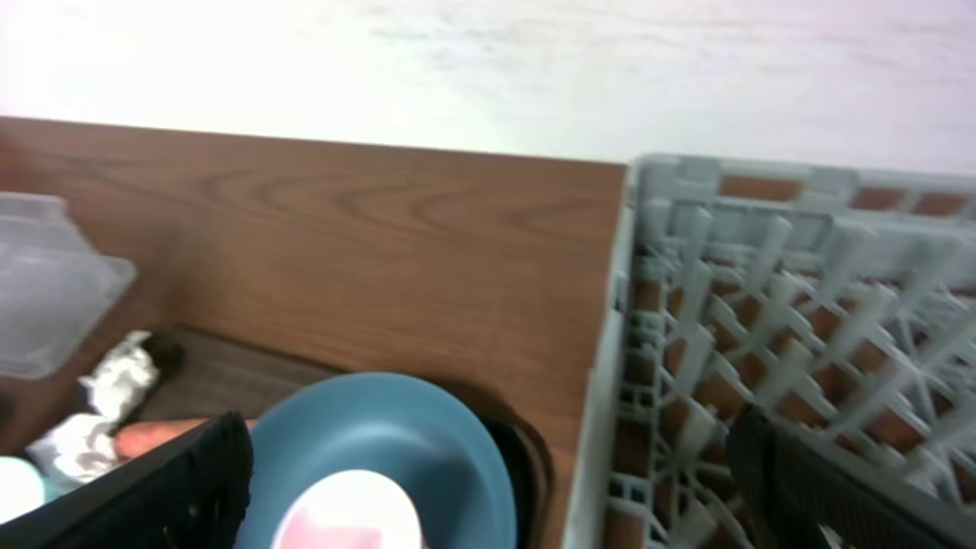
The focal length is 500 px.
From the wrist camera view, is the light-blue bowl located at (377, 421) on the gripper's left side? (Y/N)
Y.
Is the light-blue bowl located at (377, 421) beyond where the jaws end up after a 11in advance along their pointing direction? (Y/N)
N.
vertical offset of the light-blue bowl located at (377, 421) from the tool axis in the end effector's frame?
Down: 6.9in.
